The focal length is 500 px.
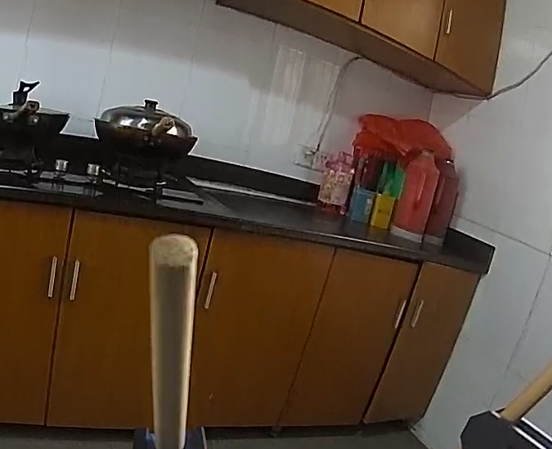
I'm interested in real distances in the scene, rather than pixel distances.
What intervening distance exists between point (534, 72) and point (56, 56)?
1854 millimetres

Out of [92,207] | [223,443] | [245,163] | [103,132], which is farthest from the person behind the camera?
[245,163]

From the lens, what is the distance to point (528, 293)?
5.772 feet

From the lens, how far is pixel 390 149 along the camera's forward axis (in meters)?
2.066

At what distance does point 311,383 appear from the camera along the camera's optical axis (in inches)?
66.95

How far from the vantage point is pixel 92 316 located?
129.0 centimetres

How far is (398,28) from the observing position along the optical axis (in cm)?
176.1

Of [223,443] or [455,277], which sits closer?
[223,443]

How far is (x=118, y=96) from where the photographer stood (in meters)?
1.730

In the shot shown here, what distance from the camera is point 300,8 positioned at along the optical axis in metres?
1.674

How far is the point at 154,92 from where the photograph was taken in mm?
1789

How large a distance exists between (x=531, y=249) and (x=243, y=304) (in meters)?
1.157

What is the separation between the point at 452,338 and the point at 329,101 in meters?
1.111

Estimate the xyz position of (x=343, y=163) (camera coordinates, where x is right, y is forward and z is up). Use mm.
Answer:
(287, 2119, 263)

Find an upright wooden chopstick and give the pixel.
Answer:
(172,344)

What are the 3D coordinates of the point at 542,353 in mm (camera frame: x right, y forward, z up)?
(1015, 1646, -415)

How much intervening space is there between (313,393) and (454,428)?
69.1 cm

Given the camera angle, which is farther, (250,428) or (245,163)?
(245,163)
